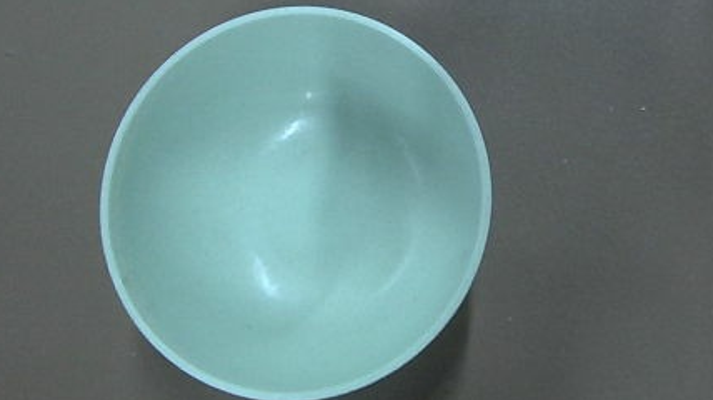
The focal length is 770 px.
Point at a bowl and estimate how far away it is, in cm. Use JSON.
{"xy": [297, 195], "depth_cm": 31.3}
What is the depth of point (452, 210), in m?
0.283
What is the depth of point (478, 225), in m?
0.257
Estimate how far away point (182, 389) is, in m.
0.308
